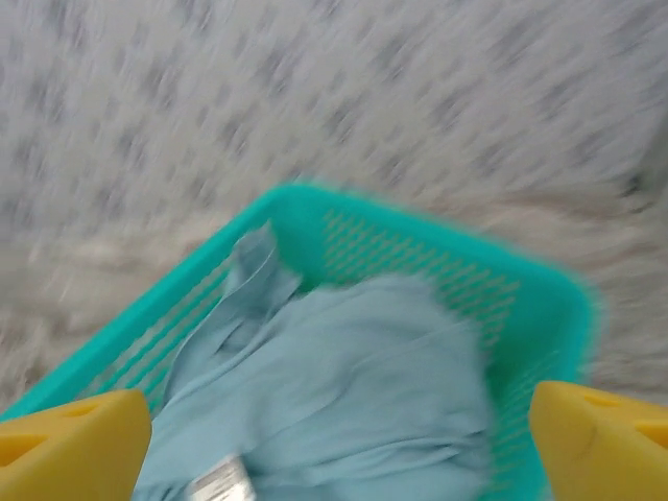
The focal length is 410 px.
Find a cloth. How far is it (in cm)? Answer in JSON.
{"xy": [347, 394], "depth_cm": 27.0}
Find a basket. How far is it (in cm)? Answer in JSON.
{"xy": [534, 315], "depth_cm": 27.1}
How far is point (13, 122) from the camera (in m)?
0.42
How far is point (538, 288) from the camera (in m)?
0.26
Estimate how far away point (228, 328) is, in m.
0.32
